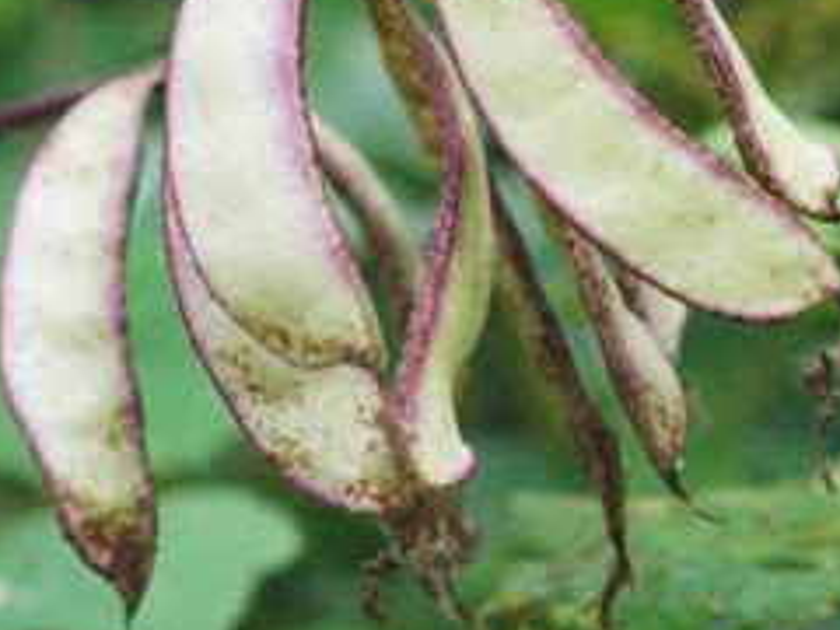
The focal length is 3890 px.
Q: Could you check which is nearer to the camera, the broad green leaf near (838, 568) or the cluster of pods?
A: the cluster of pods
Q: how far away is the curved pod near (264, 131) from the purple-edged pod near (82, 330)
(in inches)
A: 2.3 inches
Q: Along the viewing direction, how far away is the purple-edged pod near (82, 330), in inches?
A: 22.9 inches
